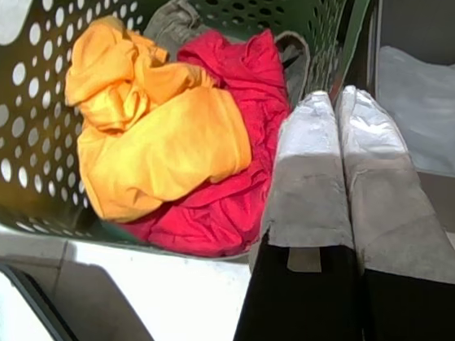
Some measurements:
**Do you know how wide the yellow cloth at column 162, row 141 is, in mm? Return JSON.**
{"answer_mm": 156}

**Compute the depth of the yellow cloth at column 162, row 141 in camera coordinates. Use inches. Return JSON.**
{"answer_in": 21.2}

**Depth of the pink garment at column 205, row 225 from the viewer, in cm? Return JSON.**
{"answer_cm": 57.6}

